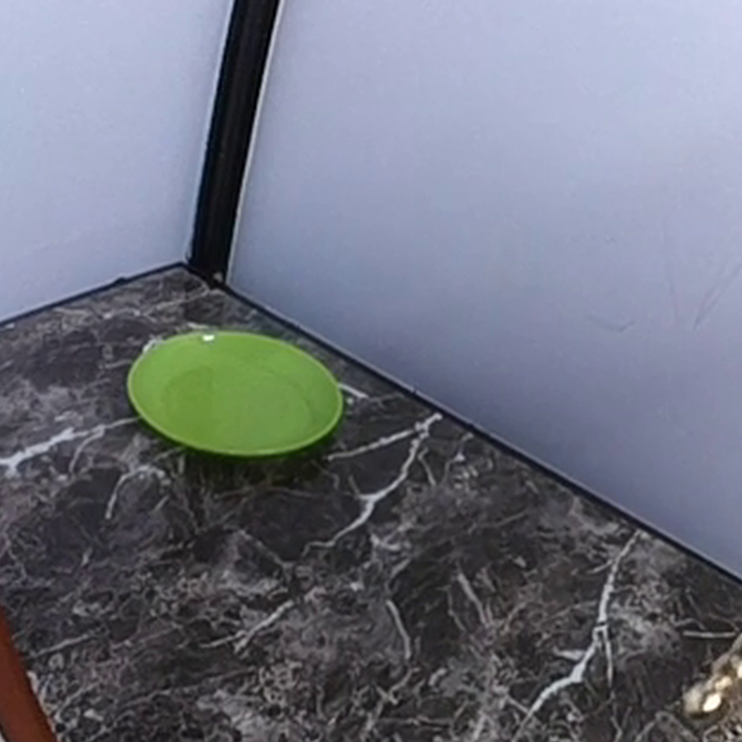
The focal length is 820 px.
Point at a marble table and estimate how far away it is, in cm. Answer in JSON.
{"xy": [443, 571], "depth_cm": 48.4}
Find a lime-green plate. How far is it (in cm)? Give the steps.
Location: (234, 393)
Endpoints: (129, 395), (341, 395)
Apparent size = 341 - 129 = 212 px
Actual size: about 14.8 cm
Depth = focal length * actual size / apparent size = 820 * 14.8 / 212 = 57.2 cm
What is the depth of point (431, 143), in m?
0.631
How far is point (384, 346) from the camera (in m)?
0.730
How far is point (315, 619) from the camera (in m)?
0.427
